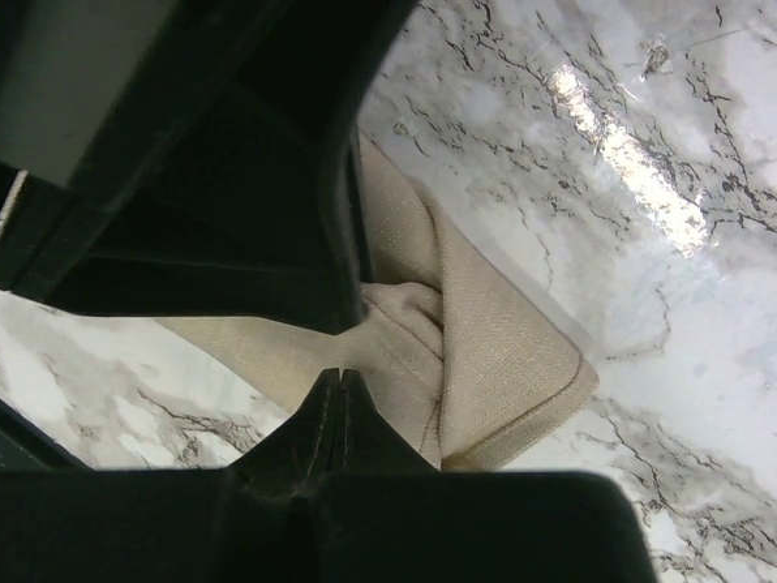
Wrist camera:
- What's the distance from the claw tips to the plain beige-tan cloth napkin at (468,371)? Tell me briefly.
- It measures 0.038 m.
